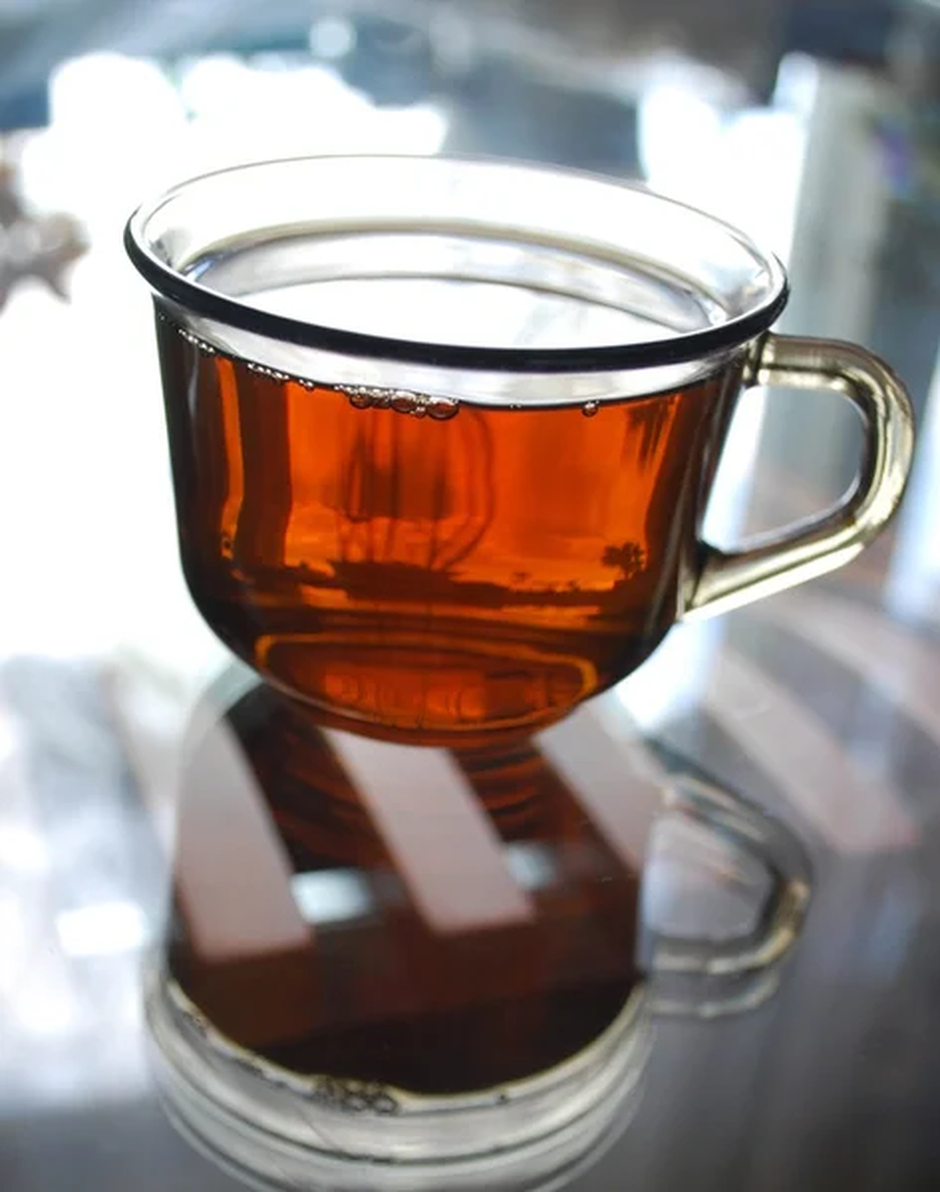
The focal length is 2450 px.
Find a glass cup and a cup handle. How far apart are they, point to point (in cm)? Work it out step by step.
Glass cup: at (473, 432), depth ≈ 31.2 cm
Cup handle: at (859, 501), depth ≈ 34.8 cm
Difference across the image ≈ 5.5 cm
Depth difference = 34.8 - 31.2 = 3.6 cm
Total distance = √(difference across the image² + depth difference²) = √(5.5² + 3.6²) = 6.6 cm
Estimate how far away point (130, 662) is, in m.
0.38
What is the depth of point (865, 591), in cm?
41.7
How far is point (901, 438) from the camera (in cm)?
34.4
